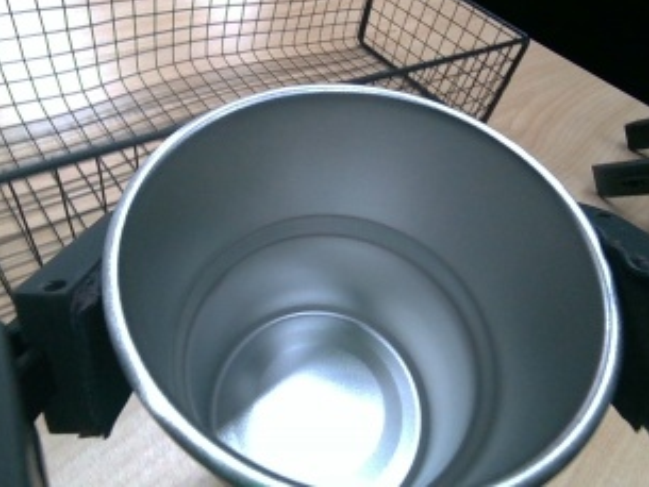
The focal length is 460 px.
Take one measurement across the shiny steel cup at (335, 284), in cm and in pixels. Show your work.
Physical size ≈ 7.4 cm
Opposite edges: (105, 284), (609, 284)
Size in the image = 609 − 105 = 504 px
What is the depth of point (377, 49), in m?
0.414
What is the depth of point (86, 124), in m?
0.285
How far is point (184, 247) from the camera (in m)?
0.086
